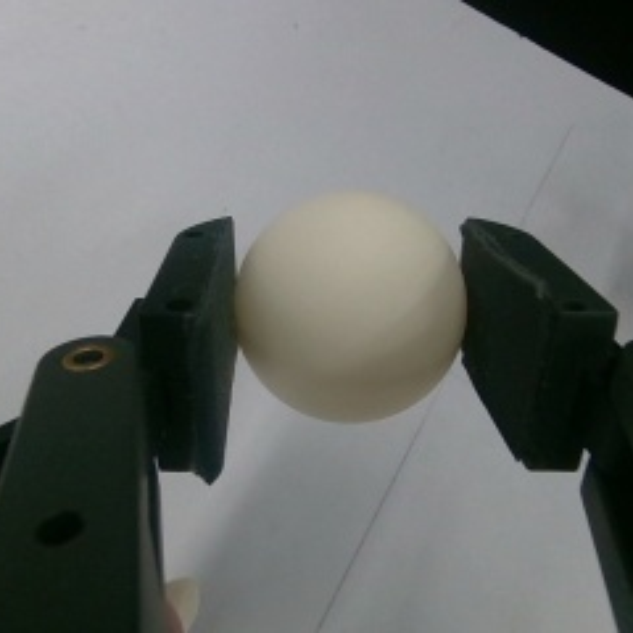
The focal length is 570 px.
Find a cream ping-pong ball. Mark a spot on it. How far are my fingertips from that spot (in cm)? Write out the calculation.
Where the fingertips would meet: pixel (336, 291), depth ≈ 10.8 cm
Cream ping-pong ball: pixel (352, 291), depth ≈ 9.5 cm
Forward = object depth - fingertip depth = 9.5 - 10.8 = -1.3 cm
Right of the fingertips ≈ 0.2 cm
Down from the fingertips ≈ 0.0 cm
Total distance = √(forward² + right² + down²) = √((-1.3)² + 0.2² + 0.0²) = 1.3 cm
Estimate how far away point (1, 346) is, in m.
0.17
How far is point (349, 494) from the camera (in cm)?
17.3
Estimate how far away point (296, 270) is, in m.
0.10
